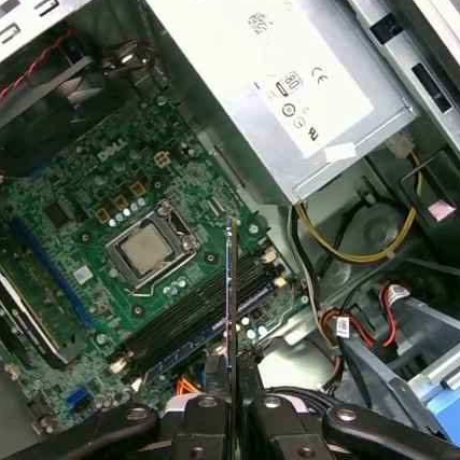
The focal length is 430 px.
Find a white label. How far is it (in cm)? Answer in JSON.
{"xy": [305, 85], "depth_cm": 21.4}
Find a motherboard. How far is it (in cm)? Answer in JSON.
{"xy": [84, 265], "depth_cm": 35.6}
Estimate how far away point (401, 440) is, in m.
0.097
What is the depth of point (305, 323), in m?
0.362
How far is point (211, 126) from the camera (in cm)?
31.6
